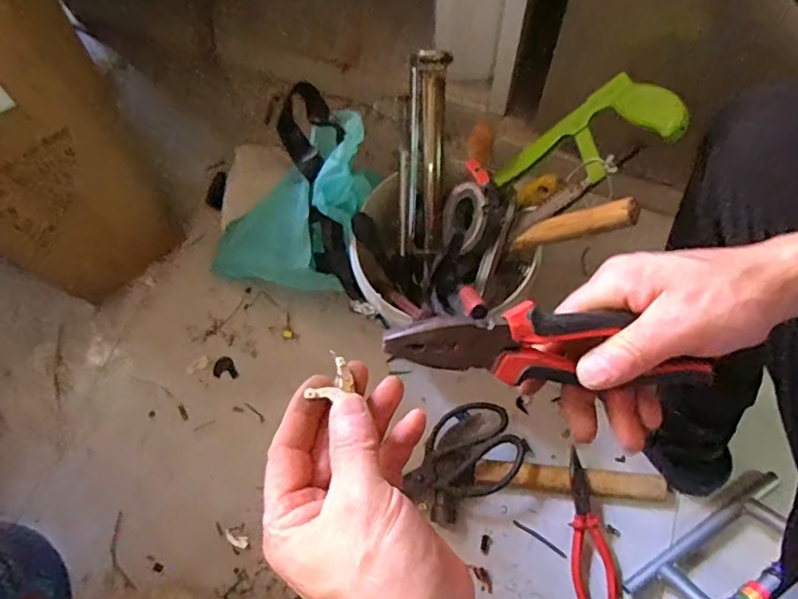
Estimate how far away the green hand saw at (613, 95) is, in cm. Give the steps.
Edge pixels: (495, 183), (674, 92)
Physical size: about 22.6 cm
Size in pixels = sqrt((674 - 495)^2 + (183 - 92)^2) = 201 px
Focal length: about 560 px
Depth = focal length * physical size / size in pixels = 560 * 22.6 / 201 = 63.0 cm
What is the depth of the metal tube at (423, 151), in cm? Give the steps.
Edge pixels: (433, 49), (415, 250)
Physical size: about 25.1 cm
Size in pixels = sqrt((433 - 415)^2 + (250 - 49)^2) = 202 px
Depth = focal length * physical size / size in pixels = 560 * 25.1 / 202 = 69.6 cm
